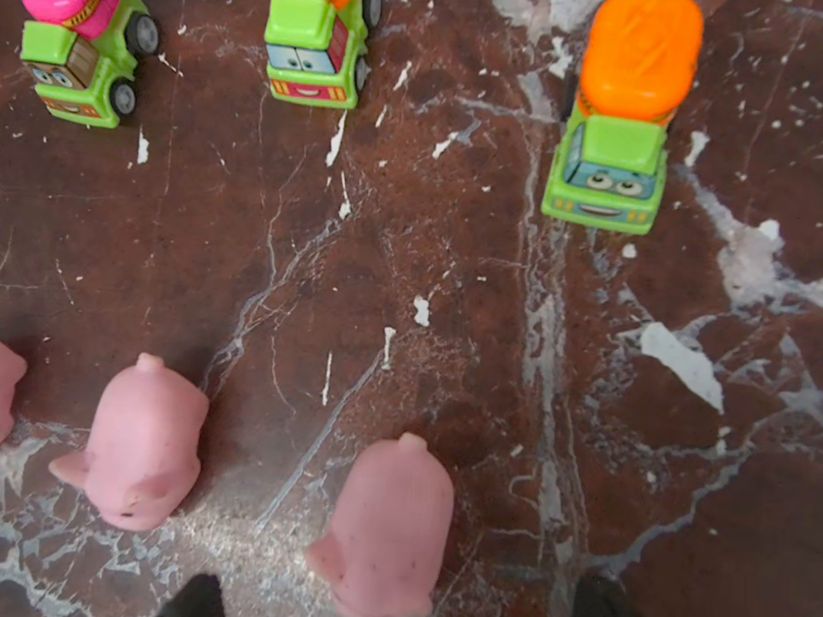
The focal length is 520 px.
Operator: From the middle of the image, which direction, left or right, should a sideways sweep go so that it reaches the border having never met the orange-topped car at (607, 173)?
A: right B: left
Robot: B: left
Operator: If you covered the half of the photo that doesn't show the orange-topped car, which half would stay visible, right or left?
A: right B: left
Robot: A: right
